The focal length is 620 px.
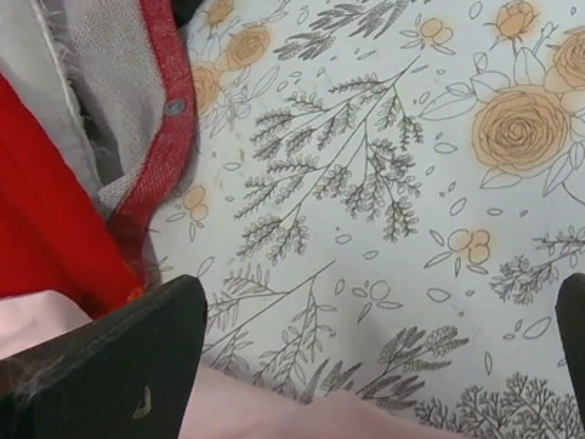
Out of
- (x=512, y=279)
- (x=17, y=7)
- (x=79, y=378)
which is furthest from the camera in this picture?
(x=17, y=7)

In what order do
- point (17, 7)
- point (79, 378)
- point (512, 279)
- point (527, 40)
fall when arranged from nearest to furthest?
point (79, 378) → point (512, 279) → point (527, 40) → point (17, 7)

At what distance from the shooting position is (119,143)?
0.322 meters

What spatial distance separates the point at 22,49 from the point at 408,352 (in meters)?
0.223

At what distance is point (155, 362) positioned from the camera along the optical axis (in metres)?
0.124

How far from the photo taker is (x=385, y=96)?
0.275m

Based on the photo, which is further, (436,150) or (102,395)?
(436,150)

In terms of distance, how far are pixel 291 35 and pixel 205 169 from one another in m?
0.082

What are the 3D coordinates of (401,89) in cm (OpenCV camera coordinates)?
(4.9, -5.8, 27.2)

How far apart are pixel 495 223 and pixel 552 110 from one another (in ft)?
0.170

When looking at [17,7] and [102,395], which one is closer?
[102,395]

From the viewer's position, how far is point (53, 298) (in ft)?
0.865

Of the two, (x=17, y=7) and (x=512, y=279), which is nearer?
(x=512, y=279)

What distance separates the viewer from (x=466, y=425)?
0.203 m

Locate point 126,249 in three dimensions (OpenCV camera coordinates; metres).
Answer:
(-0.074, 0.014, 0.298)

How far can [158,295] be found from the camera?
0.131m

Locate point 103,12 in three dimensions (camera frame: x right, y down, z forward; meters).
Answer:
(-0.096, -0.107, 0.334)

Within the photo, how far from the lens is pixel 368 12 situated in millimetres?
300

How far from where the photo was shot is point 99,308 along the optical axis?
28.1cm

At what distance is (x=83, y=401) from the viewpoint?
0.317ft

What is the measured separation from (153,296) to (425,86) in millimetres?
178

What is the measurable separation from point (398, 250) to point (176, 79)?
0.554 ft

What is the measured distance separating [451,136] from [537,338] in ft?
0.298
